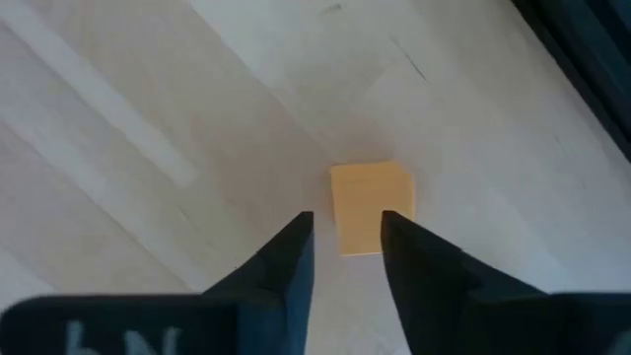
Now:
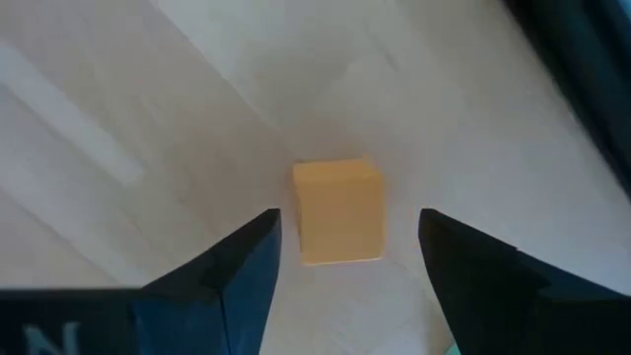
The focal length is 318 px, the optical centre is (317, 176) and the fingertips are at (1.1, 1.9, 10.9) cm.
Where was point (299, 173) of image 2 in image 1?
[334, 173]
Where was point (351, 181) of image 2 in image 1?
[382, 179]
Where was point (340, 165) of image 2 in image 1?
[371, 165]
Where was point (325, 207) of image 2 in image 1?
[359, 202]
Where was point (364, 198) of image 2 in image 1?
[394, 194]
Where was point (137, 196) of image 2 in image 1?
[191, 196]
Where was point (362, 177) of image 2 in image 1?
[392, 174]
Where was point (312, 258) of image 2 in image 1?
[347, 250]
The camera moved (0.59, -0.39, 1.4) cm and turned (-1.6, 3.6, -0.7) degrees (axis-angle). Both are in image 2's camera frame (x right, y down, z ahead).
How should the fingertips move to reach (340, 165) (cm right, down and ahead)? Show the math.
Same point in image 1: (371, 165)
Lens distortion: small
Without the rotation = (371, 165) rotated by (1.6, -3.6, 0.7) degrees = (351, 157)
Parallax in x = 351 - 340 = 11 px
Pixels from centre = 351 - 317 = 34 px
Depth = (focal length · move right - pixels from centre · move ahead) / parallax = (318 · 0.59 - 34 · 1.4) / 11 = (187.62 - 47.6) / 11 = 140.02 / 11 = 12.7 cm
Right of the camera = (x - centre x) · depth / focal length = (340 - 317) · 12.7 / 318 = 0.9 cm
Down from the camera = (y - centre y) · depth / focal length = (165 - 176) · 12.7 / 318 = -0.4 cm
From the fingertips = (right, down, depth) - fingertips = (0.9, -0.4, 12.7) - (1.1, 1.9, 10.9) = (-0.2, -2.3, 1.8) cm
Between the fingers? no
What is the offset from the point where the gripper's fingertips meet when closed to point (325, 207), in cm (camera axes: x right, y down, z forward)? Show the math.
Same point in image 1: (359, 202)
Lens distortion: small, but the shift is too small to rely on once the turn is undone
Depth ≈ 10.7 cm
Right of the camera = (x - centre x) · depth / focal length = (325 - 317) · 10.7 / 318 = 0.3 cm
Down from the camera = (y - centre y) · depth / focal length = (207 - 176) · 10.7 / 318 = 1.0 cm
From the fingertips = (right, down, depth) - fingertips = (0.3, 1.0, 10.7) - (1.1, 1.9, 10.9) = (-0.8, -0.9, -0.2) cm
Between the fingers? yes
